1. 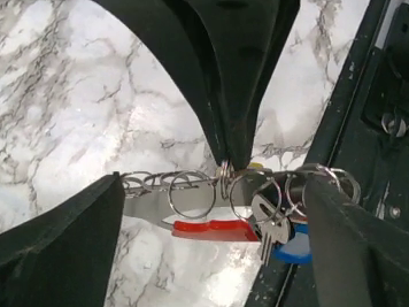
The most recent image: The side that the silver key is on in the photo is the right.
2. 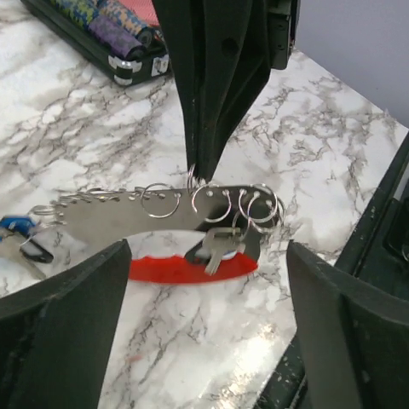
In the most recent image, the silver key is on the left.
